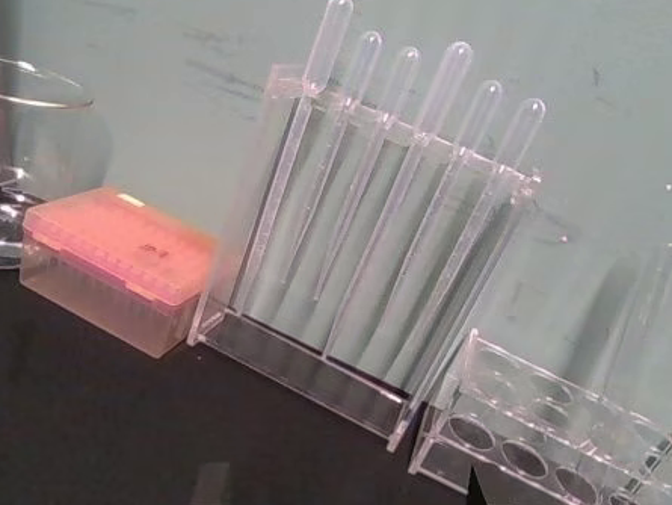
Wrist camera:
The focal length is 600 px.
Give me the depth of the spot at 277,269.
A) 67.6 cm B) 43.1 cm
B)
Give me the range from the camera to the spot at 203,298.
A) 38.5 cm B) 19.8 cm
A)
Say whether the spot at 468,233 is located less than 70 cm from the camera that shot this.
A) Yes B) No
A)
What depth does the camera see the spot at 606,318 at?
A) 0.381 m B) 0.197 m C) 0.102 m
A)
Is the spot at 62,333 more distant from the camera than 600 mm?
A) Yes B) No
B)
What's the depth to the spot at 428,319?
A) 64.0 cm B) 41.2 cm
B)
